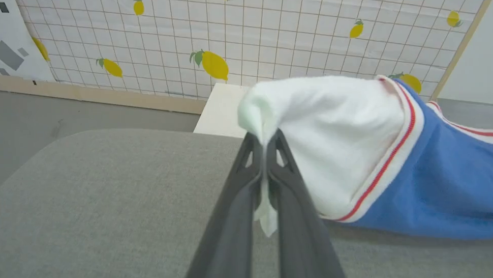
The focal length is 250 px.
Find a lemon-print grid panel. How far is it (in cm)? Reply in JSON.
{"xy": [235, 20], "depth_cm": 66.2}
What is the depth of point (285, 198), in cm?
7.0
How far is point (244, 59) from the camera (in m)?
0.73
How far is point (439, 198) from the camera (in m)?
0.16
